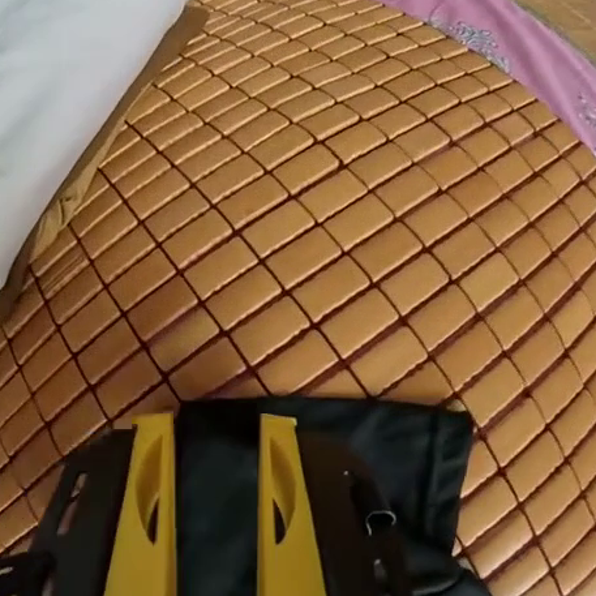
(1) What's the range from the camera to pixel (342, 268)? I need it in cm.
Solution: 22.8 centimetres
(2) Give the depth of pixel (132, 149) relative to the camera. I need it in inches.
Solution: 10.6 inches
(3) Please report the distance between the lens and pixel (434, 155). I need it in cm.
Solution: 26.5 centimetres
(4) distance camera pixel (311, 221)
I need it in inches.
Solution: 9.4 inches
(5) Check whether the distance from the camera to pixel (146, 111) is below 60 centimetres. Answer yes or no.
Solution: yes
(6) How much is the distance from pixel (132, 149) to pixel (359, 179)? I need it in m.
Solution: 0.172 metres
